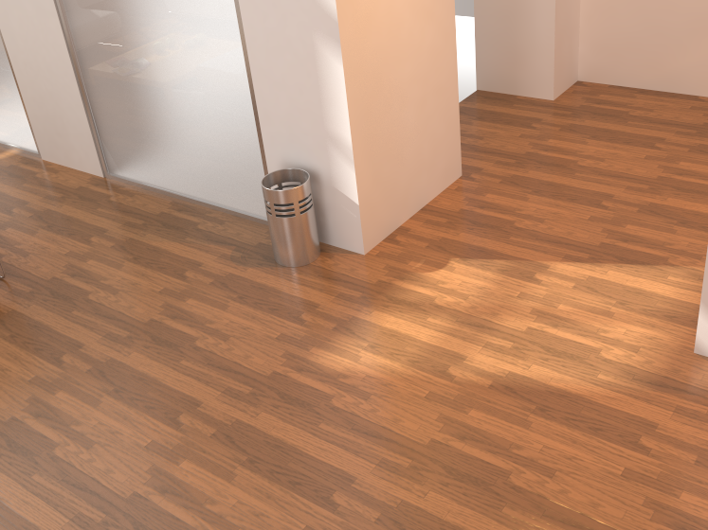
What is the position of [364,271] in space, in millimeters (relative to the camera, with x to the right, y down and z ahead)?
(52, 30, 4246)

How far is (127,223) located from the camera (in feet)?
16.2

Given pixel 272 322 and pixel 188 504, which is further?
pixel 272 322

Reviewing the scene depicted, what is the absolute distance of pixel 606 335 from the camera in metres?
3.63

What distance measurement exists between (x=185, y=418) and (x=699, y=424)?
1979 mm

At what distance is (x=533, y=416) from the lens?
3.26 meters

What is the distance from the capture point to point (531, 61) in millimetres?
5784

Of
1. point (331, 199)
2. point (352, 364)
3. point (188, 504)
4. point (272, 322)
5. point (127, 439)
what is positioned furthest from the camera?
point (331, 199)

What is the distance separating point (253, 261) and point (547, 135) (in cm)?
214

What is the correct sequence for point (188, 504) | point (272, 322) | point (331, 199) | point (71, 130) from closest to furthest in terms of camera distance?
point (188, 504) → point (272, 322) → point (331, 199) → point (71, 130)

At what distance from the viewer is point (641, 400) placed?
327 cm

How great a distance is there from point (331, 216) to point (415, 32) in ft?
3.37

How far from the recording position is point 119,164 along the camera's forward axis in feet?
17.7

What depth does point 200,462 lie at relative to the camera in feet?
10.6

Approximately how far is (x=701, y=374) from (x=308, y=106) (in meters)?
2.12

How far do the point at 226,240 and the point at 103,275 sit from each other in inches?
27.2

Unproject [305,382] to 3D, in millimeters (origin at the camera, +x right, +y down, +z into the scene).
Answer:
(-205, 498, 3558)

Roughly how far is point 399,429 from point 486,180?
2.10 meters

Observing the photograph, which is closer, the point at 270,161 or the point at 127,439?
the point at 127,439

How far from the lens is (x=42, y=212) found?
17.0ft

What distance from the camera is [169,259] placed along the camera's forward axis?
4.54 metres

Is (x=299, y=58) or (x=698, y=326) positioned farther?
(x=299, y=58)

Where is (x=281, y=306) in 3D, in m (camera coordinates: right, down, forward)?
(-0.35, 0.20, 4.05)
